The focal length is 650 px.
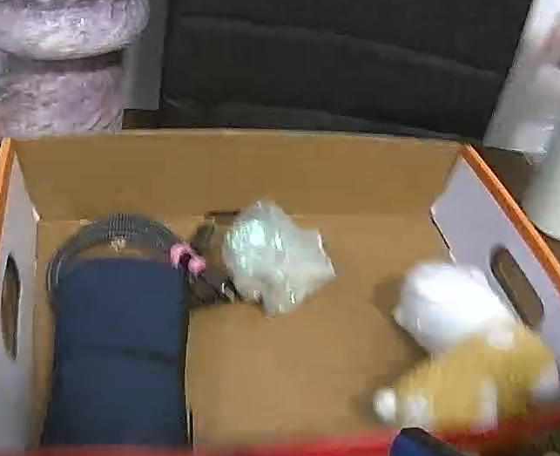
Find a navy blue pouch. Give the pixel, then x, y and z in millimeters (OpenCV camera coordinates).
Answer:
(118, 354), at (-77, 60, 302)

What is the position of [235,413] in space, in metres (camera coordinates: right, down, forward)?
(-0.022, 0.097, 0.330)

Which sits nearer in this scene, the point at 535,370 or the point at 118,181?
the point at 535,370

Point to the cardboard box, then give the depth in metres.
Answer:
(445, 166), 0.475 metres

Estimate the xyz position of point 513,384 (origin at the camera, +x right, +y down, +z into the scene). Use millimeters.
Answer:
(124, 79, 319)

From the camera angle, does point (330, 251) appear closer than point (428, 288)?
No

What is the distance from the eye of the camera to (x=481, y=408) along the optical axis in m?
0.306

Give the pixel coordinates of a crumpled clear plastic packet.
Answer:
(275, 258)

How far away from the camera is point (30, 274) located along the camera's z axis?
36.4 cm

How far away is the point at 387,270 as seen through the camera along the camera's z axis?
0.444 meters

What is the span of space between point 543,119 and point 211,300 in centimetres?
43.6

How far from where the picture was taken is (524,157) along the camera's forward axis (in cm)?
64.0

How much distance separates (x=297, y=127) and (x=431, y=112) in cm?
10.4

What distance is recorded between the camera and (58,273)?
37.6 cm

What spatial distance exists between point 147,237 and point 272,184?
0.095m

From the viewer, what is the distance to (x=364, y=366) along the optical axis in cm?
37.5

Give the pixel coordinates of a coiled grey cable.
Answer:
(111,233)

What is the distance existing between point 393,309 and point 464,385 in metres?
0.108

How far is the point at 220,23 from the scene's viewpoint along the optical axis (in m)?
0.424

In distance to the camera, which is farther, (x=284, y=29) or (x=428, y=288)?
(x=284, y=29)

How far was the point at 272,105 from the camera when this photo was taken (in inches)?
18.41
